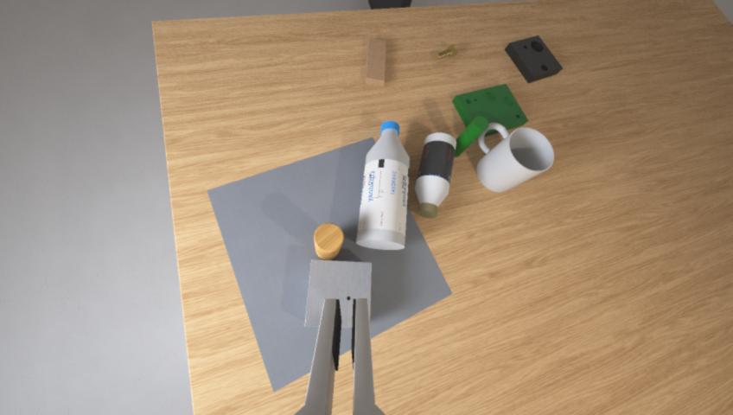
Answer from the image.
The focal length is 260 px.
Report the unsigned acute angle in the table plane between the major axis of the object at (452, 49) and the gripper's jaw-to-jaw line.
31°
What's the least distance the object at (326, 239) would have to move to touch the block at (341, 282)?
0.005 m
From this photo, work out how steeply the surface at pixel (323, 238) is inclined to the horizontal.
0°
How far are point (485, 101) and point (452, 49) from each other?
0.130 m
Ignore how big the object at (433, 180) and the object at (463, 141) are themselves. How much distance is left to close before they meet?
0.005 m
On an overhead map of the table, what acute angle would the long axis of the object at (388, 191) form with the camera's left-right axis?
84°
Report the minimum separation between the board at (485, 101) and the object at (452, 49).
0.091 m
